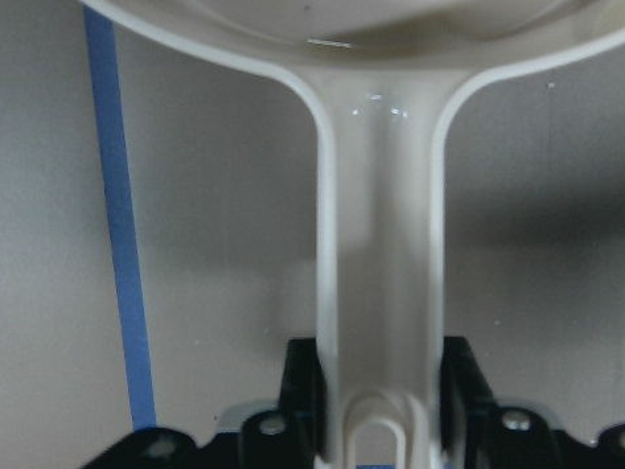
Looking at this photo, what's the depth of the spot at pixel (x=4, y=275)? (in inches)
Roughly 9.5 inches
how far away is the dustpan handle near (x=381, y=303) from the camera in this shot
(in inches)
Roughly 6.1 inches
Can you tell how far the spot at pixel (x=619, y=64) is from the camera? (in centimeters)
Roughly 21.4 centimeters
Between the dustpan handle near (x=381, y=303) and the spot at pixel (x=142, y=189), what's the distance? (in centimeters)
Roughly 11.6 centimeters
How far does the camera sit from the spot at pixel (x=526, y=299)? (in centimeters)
Roughly 23.4 centimeters
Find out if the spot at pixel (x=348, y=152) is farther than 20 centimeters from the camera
No
